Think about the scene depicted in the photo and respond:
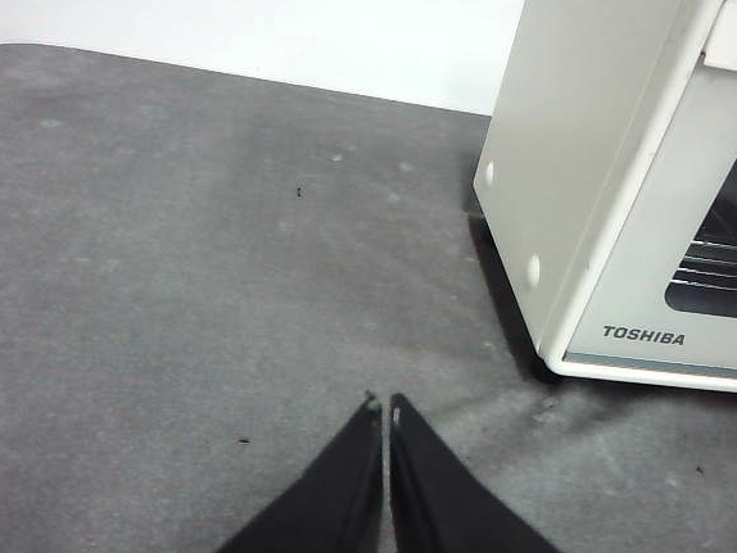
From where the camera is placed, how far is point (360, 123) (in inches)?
24.02

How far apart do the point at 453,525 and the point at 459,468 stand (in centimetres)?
1.5

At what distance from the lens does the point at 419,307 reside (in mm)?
357

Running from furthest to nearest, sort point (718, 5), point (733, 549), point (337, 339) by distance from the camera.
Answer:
1. point (337, 339)
2. point (733, 549)
3. point (718, 5)

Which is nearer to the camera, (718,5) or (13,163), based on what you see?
(718,5)

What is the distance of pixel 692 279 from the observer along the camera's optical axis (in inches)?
10.15

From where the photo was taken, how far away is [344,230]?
16.64 inches

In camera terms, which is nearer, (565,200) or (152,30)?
(565,200)

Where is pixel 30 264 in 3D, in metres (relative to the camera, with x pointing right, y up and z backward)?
(-0.190, 0.007, -0.336)

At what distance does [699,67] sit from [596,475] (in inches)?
7.05

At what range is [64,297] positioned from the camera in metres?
0.32

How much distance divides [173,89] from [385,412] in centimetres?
58.2

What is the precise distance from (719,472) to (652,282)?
0.346ft

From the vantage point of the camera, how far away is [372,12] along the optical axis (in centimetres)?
63.9

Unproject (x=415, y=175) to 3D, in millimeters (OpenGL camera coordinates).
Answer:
(42, 92, -523)

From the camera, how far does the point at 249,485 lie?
239mm

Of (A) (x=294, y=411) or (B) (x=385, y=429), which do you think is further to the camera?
(A) (x=294, y=411)

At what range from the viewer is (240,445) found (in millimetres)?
254

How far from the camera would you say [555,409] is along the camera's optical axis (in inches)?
11.82

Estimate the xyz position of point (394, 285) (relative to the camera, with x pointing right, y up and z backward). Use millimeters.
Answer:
(17, -6, -374)

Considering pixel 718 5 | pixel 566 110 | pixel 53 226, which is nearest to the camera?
pixel 718 5

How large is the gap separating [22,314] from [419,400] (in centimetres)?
20.4

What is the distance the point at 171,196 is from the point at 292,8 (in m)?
0.32
